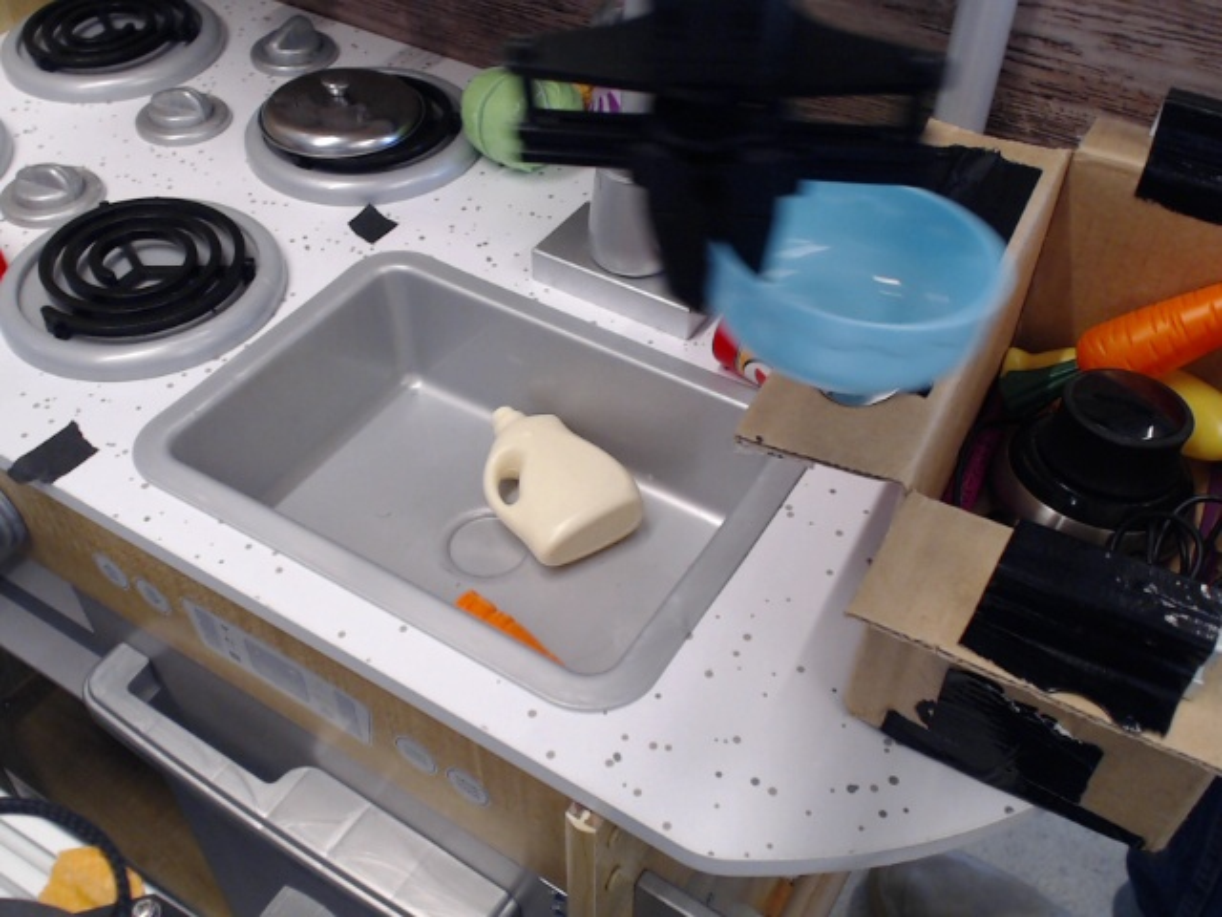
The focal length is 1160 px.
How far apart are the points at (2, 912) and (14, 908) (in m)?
0.002
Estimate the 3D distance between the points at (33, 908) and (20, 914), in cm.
0.3
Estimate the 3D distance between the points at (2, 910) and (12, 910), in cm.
0.2
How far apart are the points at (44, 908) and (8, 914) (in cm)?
0.8
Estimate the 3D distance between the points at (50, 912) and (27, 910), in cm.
0.5
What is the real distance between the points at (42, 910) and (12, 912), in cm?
0.7
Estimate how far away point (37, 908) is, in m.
0.262
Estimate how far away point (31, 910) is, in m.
0.261
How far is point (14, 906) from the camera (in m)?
0.262
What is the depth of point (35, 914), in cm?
26.1
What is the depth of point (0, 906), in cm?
26.2
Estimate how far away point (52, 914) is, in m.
0.261
